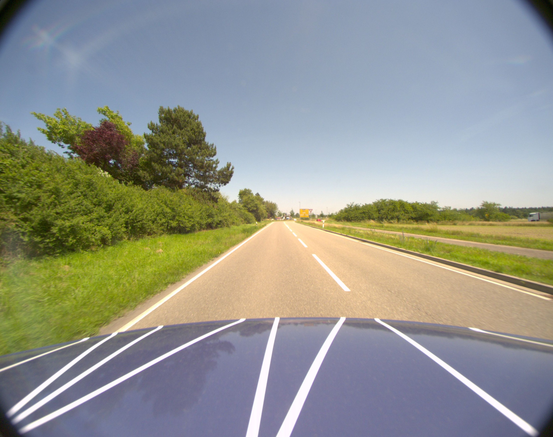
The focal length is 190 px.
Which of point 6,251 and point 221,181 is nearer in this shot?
point 6,251

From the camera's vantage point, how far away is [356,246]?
428 inches

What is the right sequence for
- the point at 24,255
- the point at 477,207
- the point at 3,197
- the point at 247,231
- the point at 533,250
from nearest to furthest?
the point at 3,197 → the point at 24,255 → the point at 533,250 → the point at 247,231 → the point at 477,207

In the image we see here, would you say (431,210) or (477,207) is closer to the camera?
(431,210)

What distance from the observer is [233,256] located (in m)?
8.66

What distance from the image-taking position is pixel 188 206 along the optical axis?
15799 mm

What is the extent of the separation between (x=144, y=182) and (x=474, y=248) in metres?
26.5

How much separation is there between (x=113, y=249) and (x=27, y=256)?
2.43 meters

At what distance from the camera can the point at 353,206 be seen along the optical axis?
69.7m

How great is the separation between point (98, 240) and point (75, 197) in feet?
5.43

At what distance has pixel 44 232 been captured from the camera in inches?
244

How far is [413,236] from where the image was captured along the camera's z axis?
15.4 m

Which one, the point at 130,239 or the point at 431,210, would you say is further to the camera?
the point at 431,210

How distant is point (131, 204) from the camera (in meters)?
10.1

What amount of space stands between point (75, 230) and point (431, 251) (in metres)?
13.7

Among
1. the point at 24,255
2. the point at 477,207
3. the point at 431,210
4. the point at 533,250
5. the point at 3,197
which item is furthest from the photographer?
the point at 477,207

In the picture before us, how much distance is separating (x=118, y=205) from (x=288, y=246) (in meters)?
8.71

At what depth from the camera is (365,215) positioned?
220ft

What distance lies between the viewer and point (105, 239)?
774 cm

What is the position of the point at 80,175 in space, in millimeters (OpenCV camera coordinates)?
(-9670, -2203, 9543)

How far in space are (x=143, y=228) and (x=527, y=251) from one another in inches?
742

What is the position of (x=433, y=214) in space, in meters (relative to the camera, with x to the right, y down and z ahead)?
(46.48, -1.69, 57.88)

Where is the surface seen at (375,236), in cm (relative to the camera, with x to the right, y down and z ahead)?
(747, 124, 1480)
